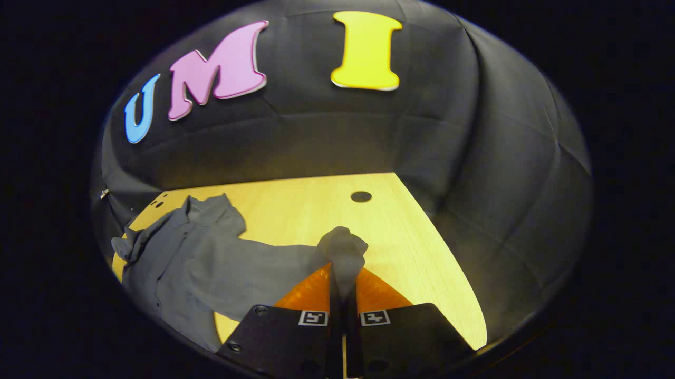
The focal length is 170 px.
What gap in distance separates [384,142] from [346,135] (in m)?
0.109

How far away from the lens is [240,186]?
50.8cm

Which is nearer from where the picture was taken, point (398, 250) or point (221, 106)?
point (398, 250)

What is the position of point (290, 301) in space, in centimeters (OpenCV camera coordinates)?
(-2.8, 7.2, 7.7)

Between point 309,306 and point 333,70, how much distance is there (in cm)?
43.5

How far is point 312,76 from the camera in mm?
287

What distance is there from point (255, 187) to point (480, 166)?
683 mm

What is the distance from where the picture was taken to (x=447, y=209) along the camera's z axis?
1.549ft

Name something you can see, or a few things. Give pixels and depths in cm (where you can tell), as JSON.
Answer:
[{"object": "sleeve", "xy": [343, 250]}, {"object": "tabletop", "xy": [316, 205], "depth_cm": 39.6}]

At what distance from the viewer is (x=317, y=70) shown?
27.7 cm

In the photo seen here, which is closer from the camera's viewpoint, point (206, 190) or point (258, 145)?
point (258, 145)

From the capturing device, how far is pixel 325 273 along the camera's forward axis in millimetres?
119

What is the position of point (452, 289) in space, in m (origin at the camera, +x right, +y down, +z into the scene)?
(0.169, 0.161, 0.168)

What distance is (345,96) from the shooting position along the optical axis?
332mm

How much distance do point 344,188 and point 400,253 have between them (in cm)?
26.1

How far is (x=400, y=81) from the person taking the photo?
0.294 m

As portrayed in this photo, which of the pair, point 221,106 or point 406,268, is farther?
point 221,106

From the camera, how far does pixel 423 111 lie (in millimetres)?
353
